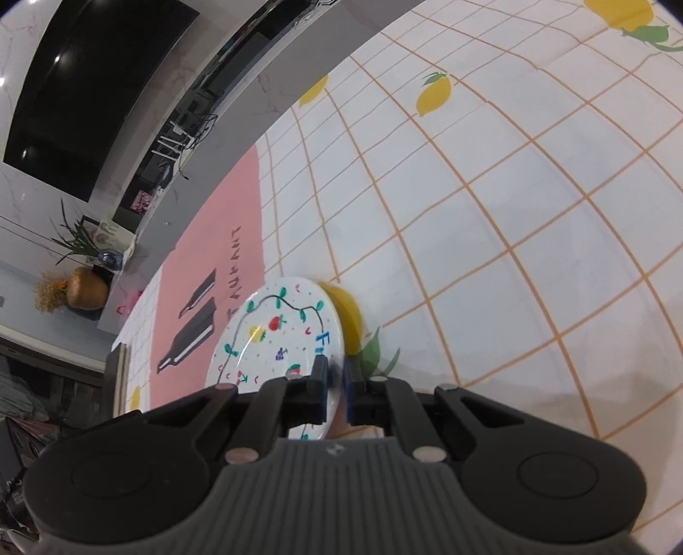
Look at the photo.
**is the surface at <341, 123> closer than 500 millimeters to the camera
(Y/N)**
Y

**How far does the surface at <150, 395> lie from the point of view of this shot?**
387 millimeters

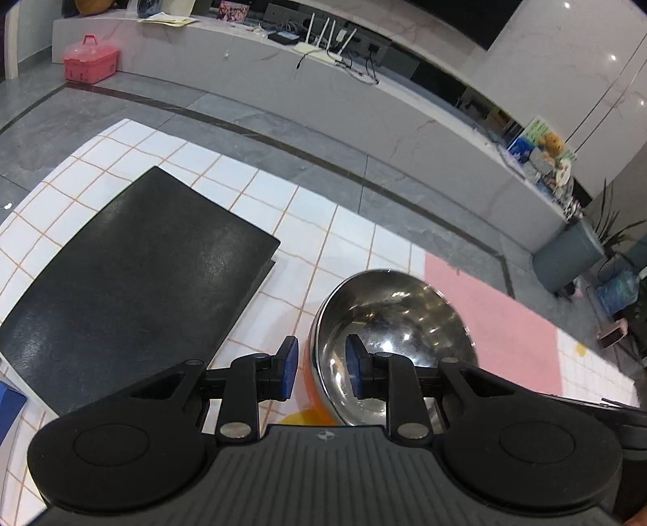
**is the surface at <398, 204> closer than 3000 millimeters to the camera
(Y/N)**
Y

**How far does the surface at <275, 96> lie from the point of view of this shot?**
1121 millimeters

